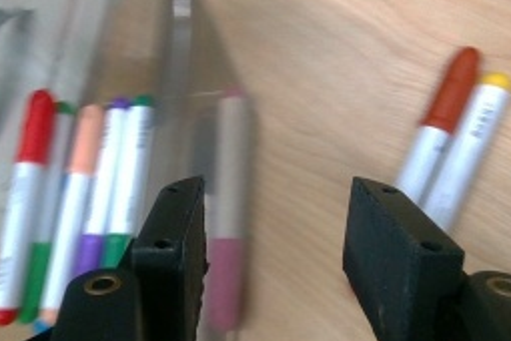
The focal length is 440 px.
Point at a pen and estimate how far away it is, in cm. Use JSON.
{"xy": [33, 157], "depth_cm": 25.6}
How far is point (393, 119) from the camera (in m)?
0.233
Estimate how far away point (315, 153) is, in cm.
24.4
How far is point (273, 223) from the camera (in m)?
0.243
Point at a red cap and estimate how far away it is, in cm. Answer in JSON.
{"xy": [39, 129], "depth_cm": 25.9}
